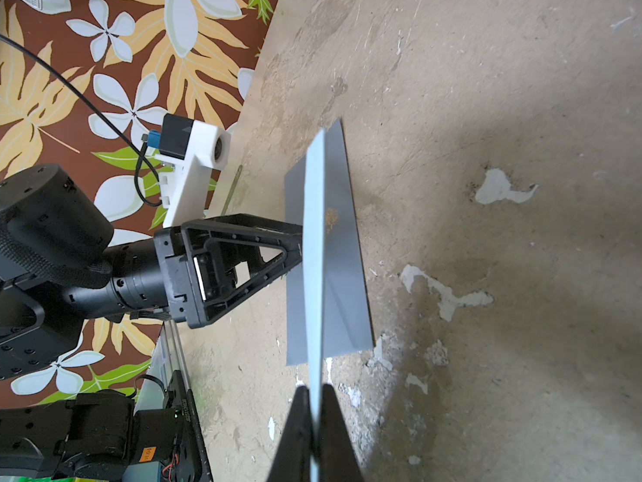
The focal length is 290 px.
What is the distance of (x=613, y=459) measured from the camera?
0.389ft

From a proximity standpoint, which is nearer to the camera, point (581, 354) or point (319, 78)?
point (581, 354)

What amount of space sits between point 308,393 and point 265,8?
0.768 meters

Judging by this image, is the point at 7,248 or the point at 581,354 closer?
the point at 581,354

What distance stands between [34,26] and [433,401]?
2.376ft

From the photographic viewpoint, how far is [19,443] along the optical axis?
0.316 meters

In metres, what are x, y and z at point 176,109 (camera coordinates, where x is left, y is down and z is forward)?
(0.301, -0.256, 0.593)

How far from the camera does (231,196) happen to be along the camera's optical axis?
1.750ft

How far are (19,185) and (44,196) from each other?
2.8 centimetres

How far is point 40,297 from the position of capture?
0.217 m

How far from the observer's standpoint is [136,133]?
564mm

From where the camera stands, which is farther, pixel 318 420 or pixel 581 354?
pixel 581 354

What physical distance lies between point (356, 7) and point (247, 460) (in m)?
0.490

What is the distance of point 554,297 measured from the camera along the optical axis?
5.66 inches

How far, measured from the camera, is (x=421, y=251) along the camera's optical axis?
8.03 inches

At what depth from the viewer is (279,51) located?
0.518 metres

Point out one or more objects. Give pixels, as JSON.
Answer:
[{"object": "envelope", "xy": [312, 269]}]

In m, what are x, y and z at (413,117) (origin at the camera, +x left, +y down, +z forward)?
(-0.074, -0.093, 0.237)
